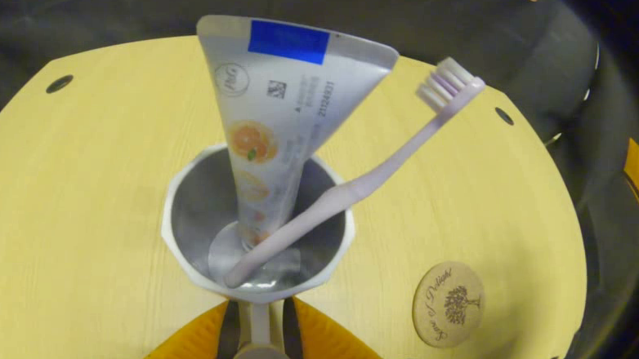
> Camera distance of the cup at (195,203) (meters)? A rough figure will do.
Depth: 0.11 m.
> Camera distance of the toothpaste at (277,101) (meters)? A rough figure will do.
Depth: 0.07 m.
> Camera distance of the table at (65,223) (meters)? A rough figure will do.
Depth: 0.15 m.
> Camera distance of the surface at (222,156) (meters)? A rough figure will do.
Depth: 0.11 m.
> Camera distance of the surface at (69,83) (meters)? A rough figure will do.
Depth: 0.25 m.
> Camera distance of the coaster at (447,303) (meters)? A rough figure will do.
Depth: 0.20 m.
